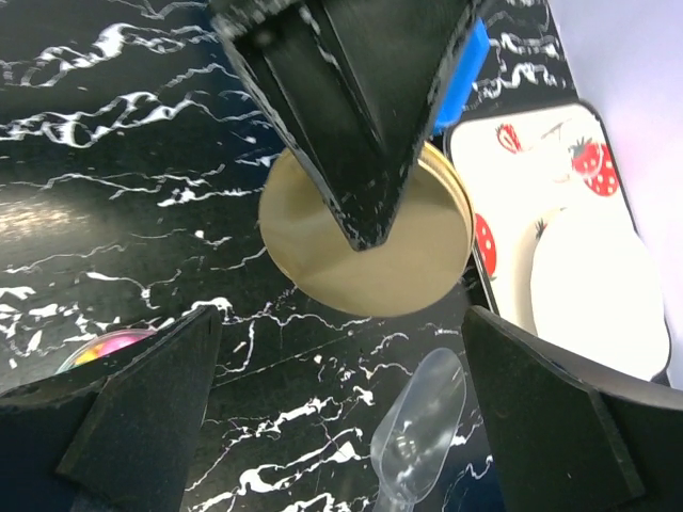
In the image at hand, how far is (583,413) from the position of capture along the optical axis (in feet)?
0.240

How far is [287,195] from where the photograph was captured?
0.504 ft

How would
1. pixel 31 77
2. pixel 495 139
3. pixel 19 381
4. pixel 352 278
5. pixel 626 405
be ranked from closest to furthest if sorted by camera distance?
1. pixel 626 405
2. pixel 352 278
3. pixel 19 381
4. pixel 31 77
5. pixel 495 139

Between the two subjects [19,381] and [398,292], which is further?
[19,381]

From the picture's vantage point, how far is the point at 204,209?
0.322m

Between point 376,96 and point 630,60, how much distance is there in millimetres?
527

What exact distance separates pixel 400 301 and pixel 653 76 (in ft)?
1.627

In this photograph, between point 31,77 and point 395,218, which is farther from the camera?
point 31,77

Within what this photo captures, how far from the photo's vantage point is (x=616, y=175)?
527 mm

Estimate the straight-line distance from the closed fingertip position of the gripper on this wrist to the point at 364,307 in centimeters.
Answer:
3.2

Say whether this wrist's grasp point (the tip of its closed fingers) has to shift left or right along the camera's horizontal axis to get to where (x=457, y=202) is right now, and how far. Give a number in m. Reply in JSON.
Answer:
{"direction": "right", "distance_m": 0.040}

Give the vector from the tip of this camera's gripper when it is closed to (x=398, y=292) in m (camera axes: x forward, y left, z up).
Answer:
(0.020, -0.023, 0.006)

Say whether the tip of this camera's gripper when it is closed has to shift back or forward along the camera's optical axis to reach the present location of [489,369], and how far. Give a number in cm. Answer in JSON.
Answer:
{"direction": "back", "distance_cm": 2.8}

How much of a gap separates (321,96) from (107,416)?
3.68 inches

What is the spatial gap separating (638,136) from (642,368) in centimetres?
27.4

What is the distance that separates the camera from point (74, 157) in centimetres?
29.0

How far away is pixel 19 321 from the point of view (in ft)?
0.867

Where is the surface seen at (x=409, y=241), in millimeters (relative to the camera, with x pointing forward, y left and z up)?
(153, -23, 7)

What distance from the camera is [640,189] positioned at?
513 millimetres

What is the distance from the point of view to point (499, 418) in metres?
0.113

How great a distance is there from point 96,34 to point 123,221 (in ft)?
0.468

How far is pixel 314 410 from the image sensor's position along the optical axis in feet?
1.103

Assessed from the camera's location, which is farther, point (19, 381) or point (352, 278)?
point (19, 381)

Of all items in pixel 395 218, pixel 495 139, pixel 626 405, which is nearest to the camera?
pixel 626 405

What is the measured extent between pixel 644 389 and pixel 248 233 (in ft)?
0.964

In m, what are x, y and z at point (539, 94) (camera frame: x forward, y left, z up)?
(0.508, -0.238, 0.204)

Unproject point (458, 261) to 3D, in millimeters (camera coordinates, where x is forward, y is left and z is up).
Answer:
(156, -42, 0)
